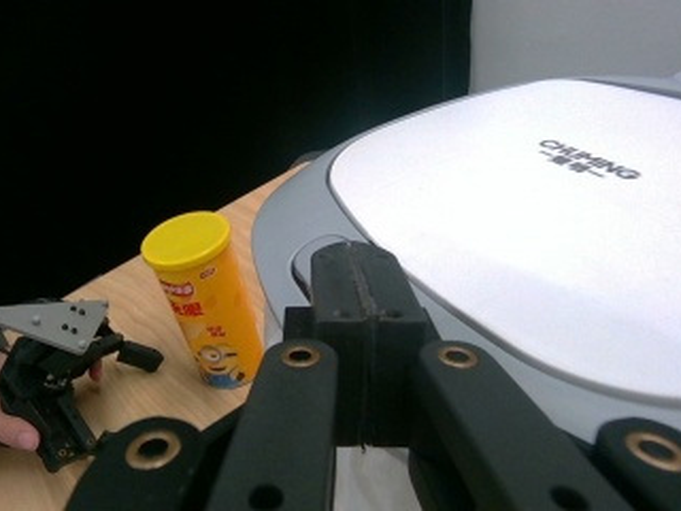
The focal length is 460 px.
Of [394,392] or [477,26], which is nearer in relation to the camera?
[394,392]

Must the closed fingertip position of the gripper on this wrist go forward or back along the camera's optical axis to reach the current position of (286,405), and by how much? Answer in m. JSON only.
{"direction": "back", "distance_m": 0.054}

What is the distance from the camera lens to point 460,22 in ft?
5.405

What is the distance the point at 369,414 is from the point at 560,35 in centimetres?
181.3

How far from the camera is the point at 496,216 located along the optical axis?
0.477 feet

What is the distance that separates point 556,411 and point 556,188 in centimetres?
8.8

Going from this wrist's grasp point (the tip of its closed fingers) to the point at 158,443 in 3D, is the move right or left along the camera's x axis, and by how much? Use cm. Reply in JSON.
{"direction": "left", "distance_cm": 2.3}

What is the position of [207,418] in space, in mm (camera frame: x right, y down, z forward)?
(-117, 143, 399)

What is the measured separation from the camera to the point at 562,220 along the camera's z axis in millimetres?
139

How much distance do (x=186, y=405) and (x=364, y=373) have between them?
1.254 feet

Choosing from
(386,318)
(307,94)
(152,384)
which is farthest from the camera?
(307,94)

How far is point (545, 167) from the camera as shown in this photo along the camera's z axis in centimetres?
16.3

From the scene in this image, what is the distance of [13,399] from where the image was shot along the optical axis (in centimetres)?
33.7

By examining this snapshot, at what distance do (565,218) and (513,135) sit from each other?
0.189 feet

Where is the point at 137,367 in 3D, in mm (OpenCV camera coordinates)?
(-199, 109, 439)

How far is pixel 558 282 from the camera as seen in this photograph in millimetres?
121

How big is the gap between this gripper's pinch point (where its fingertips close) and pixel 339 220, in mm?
52

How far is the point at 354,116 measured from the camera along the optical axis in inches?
62.04

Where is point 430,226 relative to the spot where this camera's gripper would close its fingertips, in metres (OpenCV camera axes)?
(0.027, -0.015, 0.034)

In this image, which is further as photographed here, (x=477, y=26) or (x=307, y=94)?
(x=477, y=26)

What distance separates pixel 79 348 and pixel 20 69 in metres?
0.797

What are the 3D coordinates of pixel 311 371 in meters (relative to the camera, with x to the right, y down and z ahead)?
(-0.004, 0.017, 0.066)

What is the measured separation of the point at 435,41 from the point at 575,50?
0.481 m

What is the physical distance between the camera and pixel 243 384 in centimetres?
42.3

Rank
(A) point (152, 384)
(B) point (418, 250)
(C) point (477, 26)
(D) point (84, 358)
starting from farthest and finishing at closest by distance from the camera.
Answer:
(C) point (477, 26), (A) point (152, 384), (D) point (84, 358), (B) point (418, 250)

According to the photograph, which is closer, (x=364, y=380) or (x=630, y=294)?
(x=364, y=380)

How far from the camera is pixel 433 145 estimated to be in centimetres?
18.8
